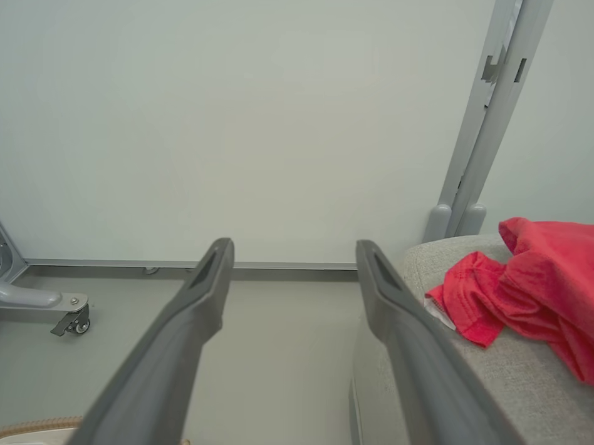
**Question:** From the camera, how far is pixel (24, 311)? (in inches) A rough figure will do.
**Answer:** 26 inches

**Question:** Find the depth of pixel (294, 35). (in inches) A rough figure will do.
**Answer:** 18 inches

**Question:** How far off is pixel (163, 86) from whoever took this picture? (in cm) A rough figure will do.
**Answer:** 49 centimeters

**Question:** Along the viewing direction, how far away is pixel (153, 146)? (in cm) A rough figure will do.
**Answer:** 54 centimeters

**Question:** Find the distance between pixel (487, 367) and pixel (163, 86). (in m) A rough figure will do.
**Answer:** 0.55 meters

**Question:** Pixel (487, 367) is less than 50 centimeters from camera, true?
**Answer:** yes

